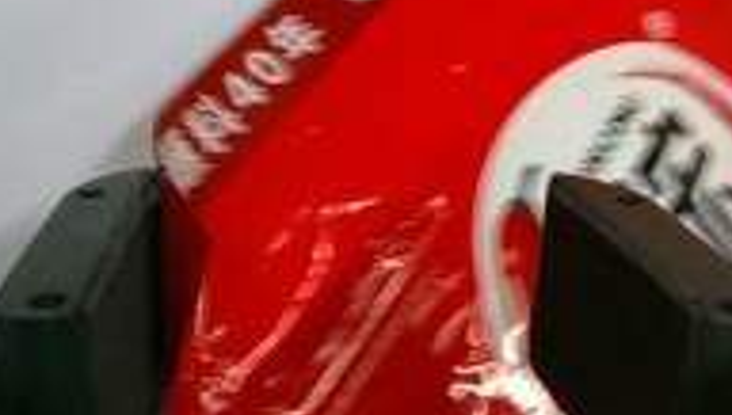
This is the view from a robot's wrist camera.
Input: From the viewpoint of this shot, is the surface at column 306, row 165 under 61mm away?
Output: Nope.
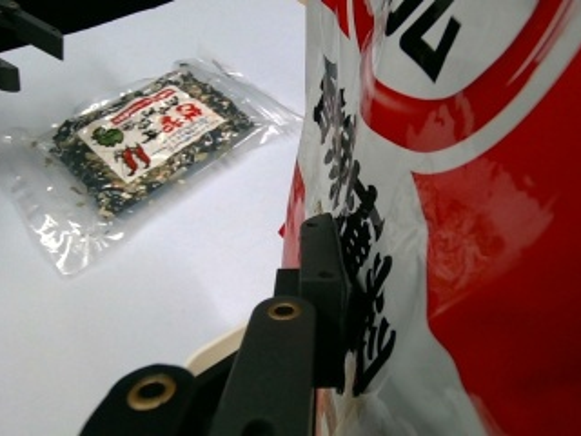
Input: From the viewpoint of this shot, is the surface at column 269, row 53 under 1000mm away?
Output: Yep.
